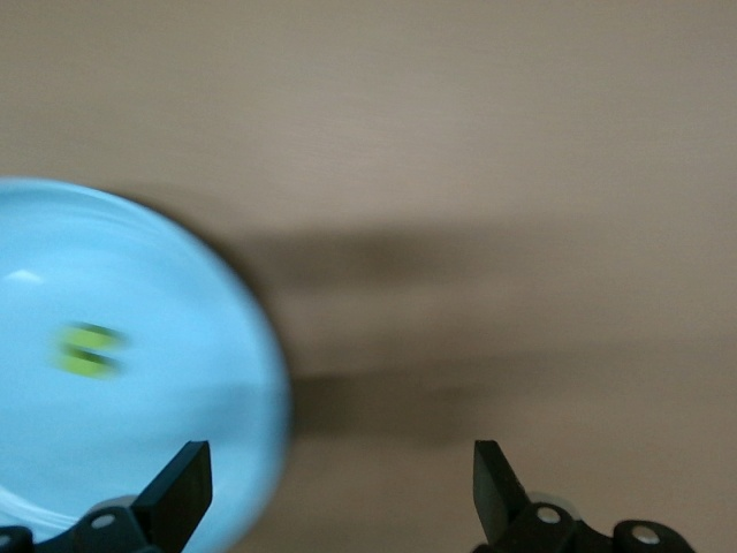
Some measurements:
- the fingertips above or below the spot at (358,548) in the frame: above
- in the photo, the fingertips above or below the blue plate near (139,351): below
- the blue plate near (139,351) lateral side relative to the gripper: left
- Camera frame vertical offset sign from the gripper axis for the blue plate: up
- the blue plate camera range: 0.216 m
